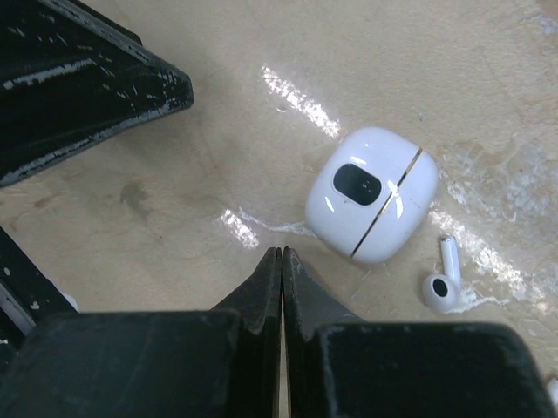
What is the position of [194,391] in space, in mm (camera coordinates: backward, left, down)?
(-29, 8, 15)

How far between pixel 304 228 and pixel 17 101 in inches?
4.49

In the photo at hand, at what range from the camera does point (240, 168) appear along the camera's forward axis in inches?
6.66

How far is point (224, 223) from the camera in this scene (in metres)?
0.170

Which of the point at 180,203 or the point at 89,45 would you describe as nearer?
the point at 89,45

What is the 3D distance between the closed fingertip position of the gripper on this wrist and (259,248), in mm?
20

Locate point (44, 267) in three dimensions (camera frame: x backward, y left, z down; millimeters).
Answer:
(-191, 137, 30)

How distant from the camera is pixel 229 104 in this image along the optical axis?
0.171 meters

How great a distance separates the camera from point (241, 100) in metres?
0.170

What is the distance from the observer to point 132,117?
11.9cm

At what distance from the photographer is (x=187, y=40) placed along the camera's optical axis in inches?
6.97

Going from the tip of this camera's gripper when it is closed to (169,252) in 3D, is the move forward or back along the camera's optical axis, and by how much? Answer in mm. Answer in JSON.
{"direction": "forward", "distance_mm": 26}

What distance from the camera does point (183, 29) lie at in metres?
0.178

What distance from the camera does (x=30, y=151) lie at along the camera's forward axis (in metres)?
0.100

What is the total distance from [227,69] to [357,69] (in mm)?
64

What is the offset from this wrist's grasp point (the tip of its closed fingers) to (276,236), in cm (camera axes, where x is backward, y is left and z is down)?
(-1.5, 0.3, -0.7)

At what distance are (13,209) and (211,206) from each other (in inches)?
4.88

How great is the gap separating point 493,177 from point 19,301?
0.895 feet

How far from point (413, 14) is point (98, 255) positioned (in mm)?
198

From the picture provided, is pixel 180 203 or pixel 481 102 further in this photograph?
pixel 180 203

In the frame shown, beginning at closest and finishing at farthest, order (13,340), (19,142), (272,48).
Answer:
1. (19,142)
2. (272,48)
3. (13,340)

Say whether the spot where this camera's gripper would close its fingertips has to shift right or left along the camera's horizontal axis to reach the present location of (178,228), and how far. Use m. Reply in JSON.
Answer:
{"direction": "left", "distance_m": 0.054}

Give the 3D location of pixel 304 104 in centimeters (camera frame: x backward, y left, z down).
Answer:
(-16.3, -0.9, -5.3)

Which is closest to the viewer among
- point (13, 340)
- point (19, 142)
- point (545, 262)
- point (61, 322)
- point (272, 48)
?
point (61, 322)

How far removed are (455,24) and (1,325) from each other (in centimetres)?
28.5

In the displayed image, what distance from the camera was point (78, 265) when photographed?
0.187 meters

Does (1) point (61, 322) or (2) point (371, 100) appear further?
(2) point (371, 100)
